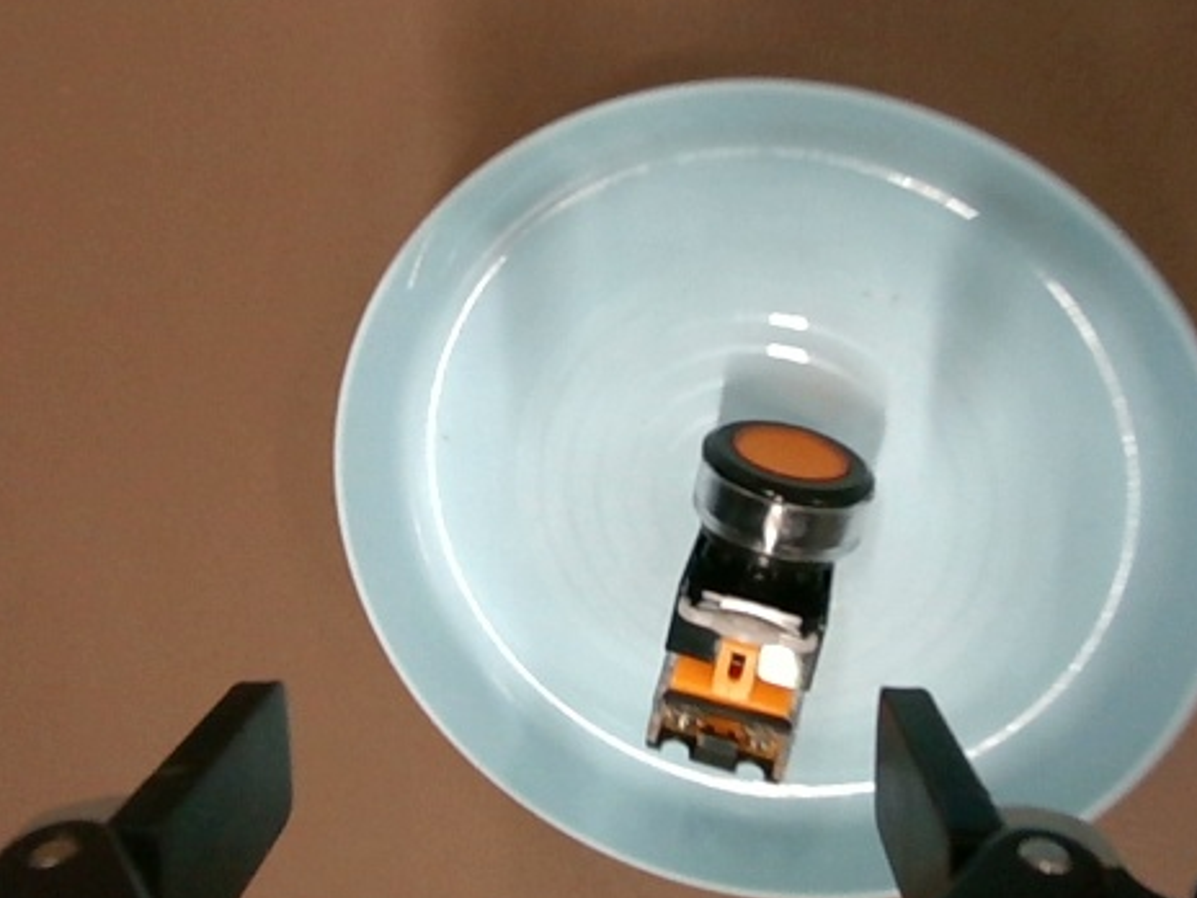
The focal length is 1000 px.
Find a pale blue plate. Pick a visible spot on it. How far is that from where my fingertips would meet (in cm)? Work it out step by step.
Where the fingertips would meet: pixel (582, 742), depth ≈ 16.4 cm
Pale blue plate: pixel (537, 512), depth ≈ 22.8 cm
Ahead = object depth - fingertip depth = 22.8 - 16.4 = 6.4 cm
Right of the fingertips ≈ -1.4 cm
Down from the fingertips ≈ -2.9 cm
Total distance = √(ahead² + right² + down²) = √(6.4² + (-1.4)² + (-2.9)²) = 7.2 cm
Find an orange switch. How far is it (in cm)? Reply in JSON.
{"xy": [759, 589], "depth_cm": 19.0}
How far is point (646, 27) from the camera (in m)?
0.197
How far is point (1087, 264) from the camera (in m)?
0.179
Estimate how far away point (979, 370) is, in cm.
19.5
